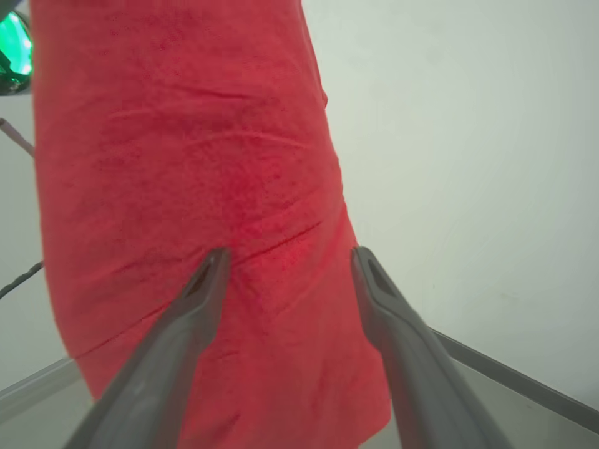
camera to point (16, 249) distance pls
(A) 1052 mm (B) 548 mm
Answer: (B) 548 mm
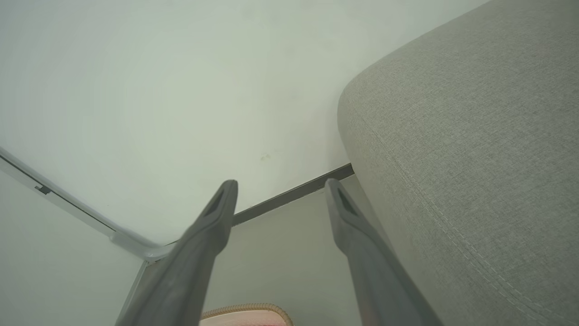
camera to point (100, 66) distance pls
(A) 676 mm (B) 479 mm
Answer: (B) 479 mm
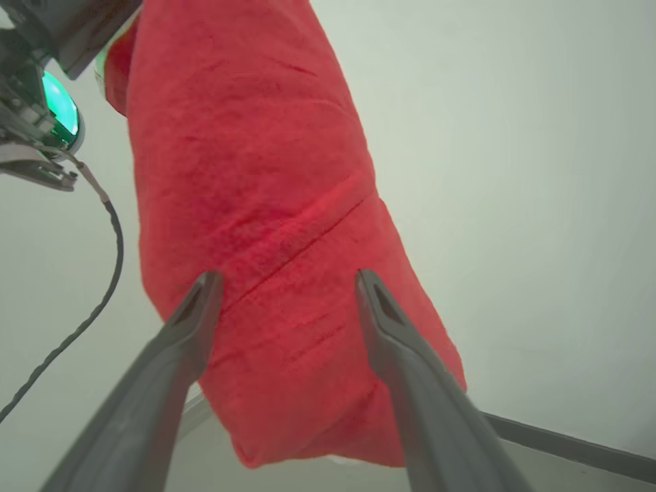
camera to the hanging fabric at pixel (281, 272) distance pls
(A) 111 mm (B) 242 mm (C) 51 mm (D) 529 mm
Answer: (A) 111 mm
